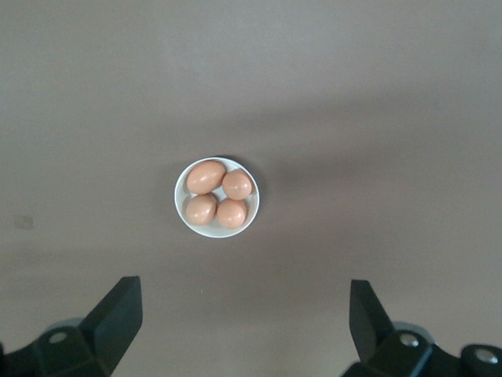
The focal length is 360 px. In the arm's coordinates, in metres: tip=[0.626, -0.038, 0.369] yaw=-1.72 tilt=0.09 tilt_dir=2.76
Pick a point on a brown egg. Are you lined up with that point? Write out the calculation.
Brown egg: at (206, 177)
Going straight down, the gripper lands at: (267, 146)
Error right in the image ≈ -0.087 m
Error up in the image ≈ -0.036 m
Image right, in the arm's axes = (cos(yaw), sin(yaw)) = (cos(-1.72), sin(-1.72)) = (-0.149, -0.989)
Image up, in the arm's axes = (-sin(yaw), cos(yaw)) = (0.989, -0.149)
Move = error right × image right + error up × image up = -0.087 × (-0.149, -0.989) + (-0.036) × (0.989, -0.149) = (-0.023, 0.091) m
Goal = tip + move = (0.626, -0.038) + (-0.023, 0.091) = (0.603, 0.053) m
Length of the move = √((-0.023)² + 0.091²) = 0.094 m
Lined up (within 0.02 m)? 0.094 ≥ 0.02, so no
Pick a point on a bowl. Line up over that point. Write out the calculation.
Bowl: at (211, 230)
Going straight down, the gripper lands at: (267, 146)
Error right in the image ≈ -0.083 m
Error up in the image ≈ -0.117 m
Image right, in the arm's axes = (cos(yaw), sin(yaw)) = (cos(-1.72), sin(-1.72)) = (-0.149, -0.989)
Image up, in the arm's axes = (-sin(yaw), cos(yaw)) = (0.989, -0.149)
Move = error right × image right + error up × image up = -0.083 × (-0.149, -0.989) + (-0.117) × (0.989, -0.149) = (-0.103, 0.100) m
Goal = tip + move = (0.626, -0.038) + (-0.103, 0.100) = (0.523, 0.062) m
Length of the move = √((-0.103)² + 0.100²) = 0.144 m
Lined up before the move (within 0.02 m)? 0.144 ≥ 0.02, so no
